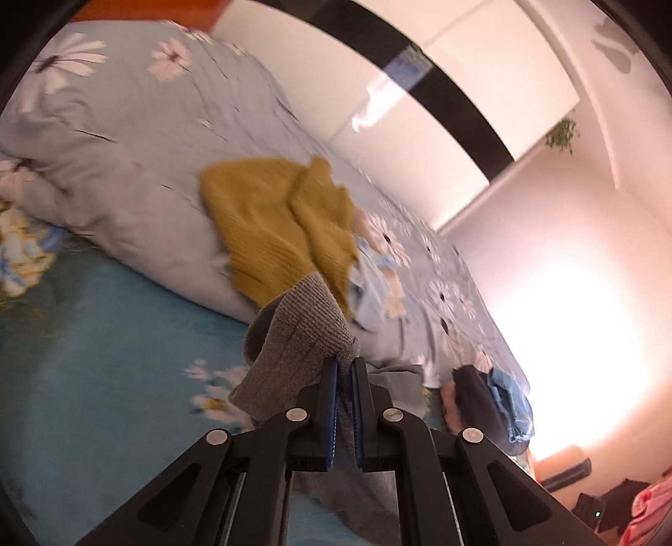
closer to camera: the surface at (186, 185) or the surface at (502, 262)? the surface at (186, 185)
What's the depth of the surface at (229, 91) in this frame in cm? about 63.2 centimetres
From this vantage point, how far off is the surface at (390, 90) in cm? about 112.0 centimetres
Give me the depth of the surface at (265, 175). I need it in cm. about 50.9 centimetres
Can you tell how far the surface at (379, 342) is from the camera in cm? about 50.9 centimetres
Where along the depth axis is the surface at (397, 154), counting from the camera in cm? about 146.3 centimetres
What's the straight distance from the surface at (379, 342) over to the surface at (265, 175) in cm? about 43.6 centimetres
